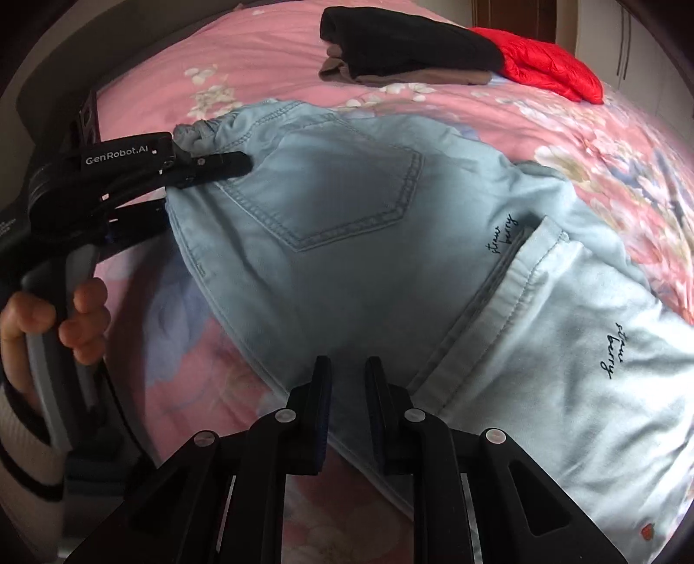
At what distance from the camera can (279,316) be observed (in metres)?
0.12

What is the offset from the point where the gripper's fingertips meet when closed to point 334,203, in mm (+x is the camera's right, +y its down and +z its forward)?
(-8, -85, 4)

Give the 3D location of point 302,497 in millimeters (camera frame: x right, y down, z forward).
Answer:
(-18, 80, 84)

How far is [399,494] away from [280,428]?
5.6cm

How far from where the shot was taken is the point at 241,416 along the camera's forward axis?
102 mm

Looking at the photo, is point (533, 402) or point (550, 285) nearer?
point (533, 402)

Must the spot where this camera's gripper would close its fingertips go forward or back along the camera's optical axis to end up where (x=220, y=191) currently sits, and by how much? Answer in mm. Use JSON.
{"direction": "forward", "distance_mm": 24}

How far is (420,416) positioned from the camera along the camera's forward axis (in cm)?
7.3

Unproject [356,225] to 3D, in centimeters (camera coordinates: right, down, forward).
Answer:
(0.5, -3.5, 12.9)

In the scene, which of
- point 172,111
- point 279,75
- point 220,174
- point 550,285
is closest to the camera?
point 550,285

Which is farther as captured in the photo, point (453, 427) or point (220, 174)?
point (220, 174)

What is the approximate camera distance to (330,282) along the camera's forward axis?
0.406 ft

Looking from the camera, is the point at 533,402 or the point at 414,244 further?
the point at 414,244

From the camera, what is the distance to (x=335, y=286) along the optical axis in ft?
0.40

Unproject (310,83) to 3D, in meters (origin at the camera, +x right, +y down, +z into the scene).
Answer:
(-0.054, -0.322, 0.304)

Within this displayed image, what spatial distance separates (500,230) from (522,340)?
0.200ft

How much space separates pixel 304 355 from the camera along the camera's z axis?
0.11 m

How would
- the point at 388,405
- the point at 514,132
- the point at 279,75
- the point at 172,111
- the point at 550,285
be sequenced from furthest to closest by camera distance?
the point at 279,75 → the point at 172,111 → the point at 514,132 → the point at 550,285 → the point at 388,405

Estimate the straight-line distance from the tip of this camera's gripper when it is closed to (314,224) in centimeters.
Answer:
7.6

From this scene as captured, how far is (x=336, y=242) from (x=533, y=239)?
101 mm

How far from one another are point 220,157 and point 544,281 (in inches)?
7.65

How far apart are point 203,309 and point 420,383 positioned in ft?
0.39

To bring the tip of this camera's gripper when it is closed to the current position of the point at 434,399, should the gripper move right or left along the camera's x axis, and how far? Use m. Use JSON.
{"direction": "right", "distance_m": 0.034}

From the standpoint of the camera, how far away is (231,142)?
0.17m

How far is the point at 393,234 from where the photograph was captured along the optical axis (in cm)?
12.6

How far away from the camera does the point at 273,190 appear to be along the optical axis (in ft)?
0.48

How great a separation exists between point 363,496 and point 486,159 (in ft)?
0.61
